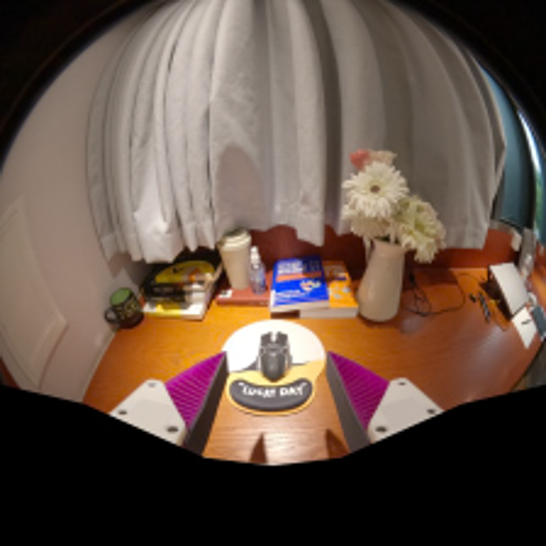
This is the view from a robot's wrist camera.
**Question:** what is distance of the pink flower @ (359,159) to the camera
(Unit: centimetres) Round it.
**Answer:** 35 cm.

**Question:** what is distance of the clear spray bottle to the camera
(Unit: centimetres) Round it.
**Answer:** Its depth is about 54 cm.

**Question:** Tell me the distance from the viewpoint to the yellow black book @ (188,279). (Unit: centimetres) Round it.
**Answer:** Around 57 cm.

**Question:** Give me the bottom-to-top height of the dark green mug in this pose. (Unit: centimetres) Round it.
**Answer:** It's 10 cm tall.

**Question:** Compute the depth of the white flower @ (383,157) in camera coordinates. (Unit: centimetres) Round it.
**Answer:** Estimated at 33 cm.

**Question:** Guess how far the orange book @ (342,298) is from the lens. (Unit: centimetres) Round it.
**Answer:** I'd say 53 cm.

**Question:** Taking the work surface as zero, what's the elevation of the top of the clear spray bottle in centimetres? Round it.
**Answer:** Its top is 15 cm up.

